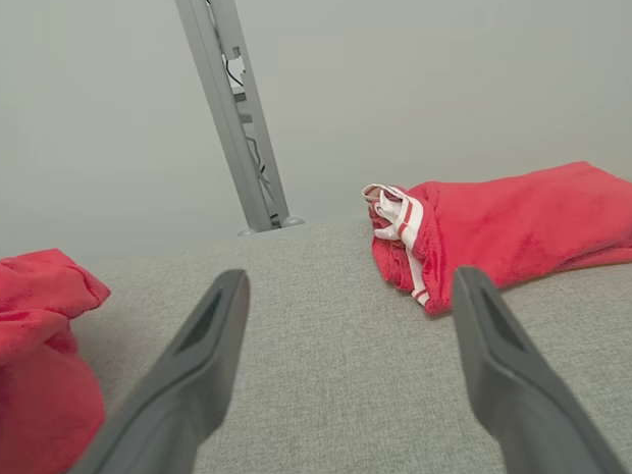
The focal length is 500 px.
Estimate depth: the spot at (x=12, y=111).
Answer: 70.6 cm
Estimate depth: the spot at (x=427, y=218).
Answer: 34.6 cm
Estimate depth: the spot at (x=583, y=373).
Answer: 25.3 cm
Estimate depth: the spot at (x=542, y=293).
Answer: 31.3 cm
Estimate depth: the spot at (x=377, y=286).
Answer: 35.3 cm
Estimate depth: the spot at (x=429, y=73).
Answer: 70.3 cm
